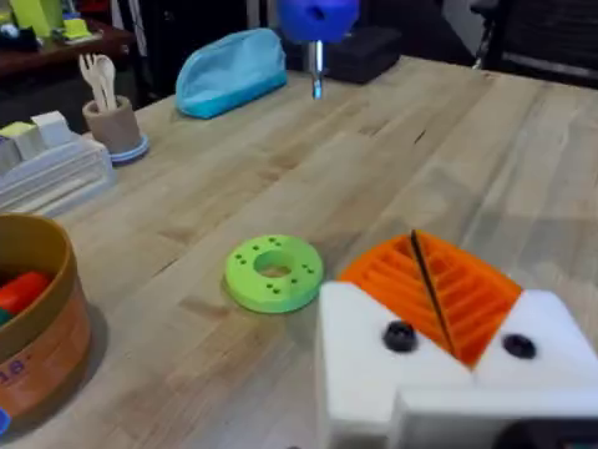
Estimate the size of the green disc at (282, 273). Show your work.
Physical span: about 8.6 cm
Edges: (226, 273), (323, 273)
Apparent span = 323 - 226 = 97 px
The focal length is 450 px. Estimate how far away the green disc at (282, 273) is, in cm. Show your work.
Distance = focal length * physical span / apparent span = 450 * 8.6 / 97 = 39.9 cm
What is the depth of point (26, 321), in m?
0.262
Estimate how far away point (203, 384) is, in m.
0.334
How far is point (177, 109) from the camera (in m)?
0.735
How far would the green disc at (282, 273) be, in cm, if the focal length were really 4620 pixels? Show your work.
Distance = focal length * physical span / apparent span = 4620 * 8.6 / 97 = 409.6 cm
